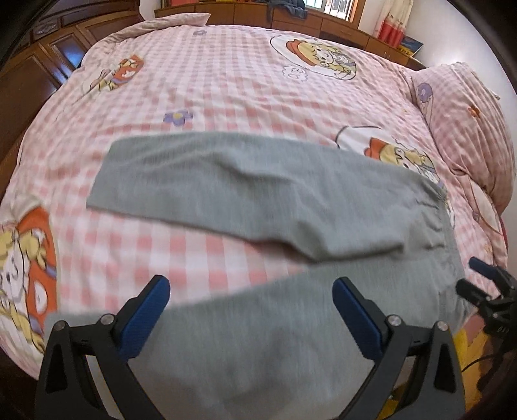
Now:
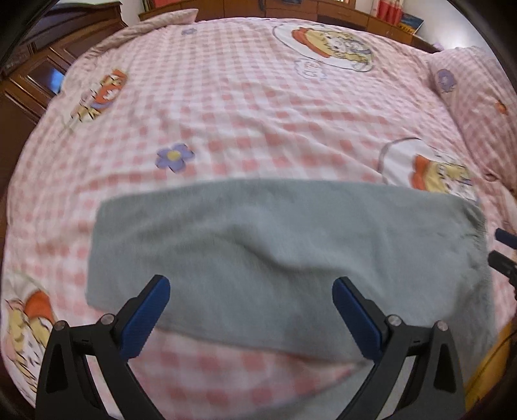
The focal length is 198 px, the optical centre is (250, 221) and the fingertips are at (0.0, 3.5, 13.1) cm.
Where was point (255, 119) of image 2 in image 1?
[240, 99]
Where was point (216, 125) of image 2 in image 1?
[212, 101]
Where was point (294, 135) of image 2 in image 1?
[268, 111]
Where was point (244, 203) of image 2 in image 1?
[224, 144]
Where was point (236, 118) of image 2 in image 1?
[227, 98]
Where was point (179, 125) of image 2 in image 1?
[184, 99]
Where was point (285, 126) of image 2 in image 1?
[262, 105]
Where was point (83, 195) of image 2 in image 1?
[100, 137]
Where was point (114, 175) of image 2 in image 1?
[128, 125]
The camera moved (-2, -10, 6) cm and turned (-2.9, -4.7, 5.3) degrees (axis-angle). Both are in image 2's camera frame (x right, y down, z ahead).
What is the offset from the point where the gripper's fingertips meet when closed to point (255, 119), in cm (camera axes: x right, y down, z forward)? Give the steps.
Same point in image 1: (240, 99)
Lens distortion: too large to triangulate
Estimated depth: about 25.5 cm
Right of the camera: about 0.6 cm
Down from the camera: about -14.4 cm
Offset = (right, down, depth) - fingertips = (0.6, -14.4, 25.5) - (0.0, 3.5, 13.1) = (0.6, -17.9, 12.4) cm
Would closing now pinch that exact spot? no
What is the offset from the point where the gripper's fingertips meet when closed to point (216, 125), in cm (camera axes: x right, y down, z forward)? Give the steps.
Same point in image 1: (212, 101)
Lens distortion: too large to triangulate
Estimated depth: about 25.6 cm
Right of the camera: about -4.8 cm
Down from the camera: about -13.7 cm
Offset = (right, down, depth) - fingertips = (-4.8, -13.7, 25.6) - (0.0, 3.5, 13.1) = (-4.8, -17.2, 12.5) cm
Would closing now pinch that exact spot? no
